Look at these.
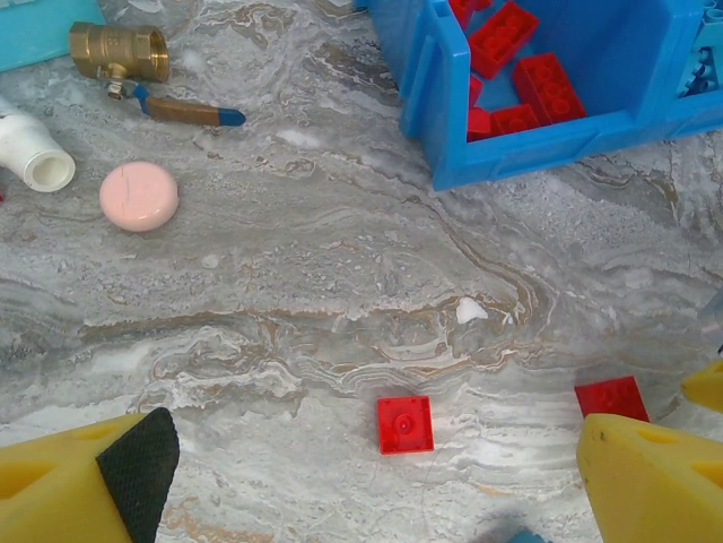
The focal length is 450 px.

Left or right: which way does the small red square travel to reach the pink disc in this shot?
Left.
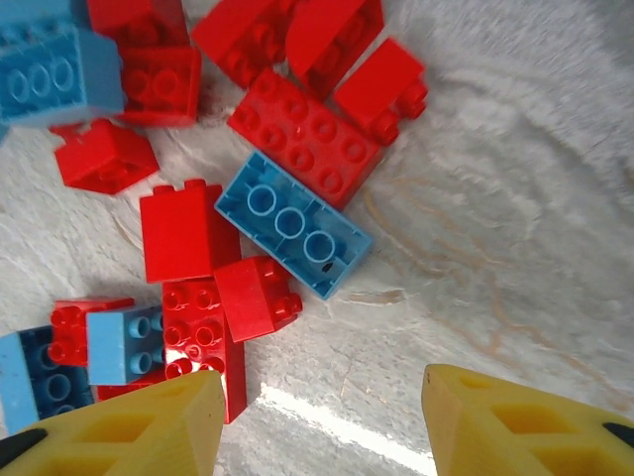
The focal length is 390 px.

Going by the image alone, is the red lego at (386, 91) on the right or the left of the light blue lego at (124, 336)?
Right.
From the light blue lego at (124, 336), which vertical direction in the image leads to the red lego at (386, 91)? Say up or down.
Up.
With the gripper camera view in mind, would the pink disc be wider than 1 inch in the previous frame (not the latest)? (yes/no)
Yes.
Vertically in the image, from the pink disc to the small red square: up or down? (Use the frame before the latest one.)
Down.
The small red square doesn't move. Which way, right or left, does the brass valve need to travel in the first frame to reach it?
Right.
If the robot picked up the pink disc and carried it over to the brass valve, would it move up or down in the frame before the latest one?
Up.
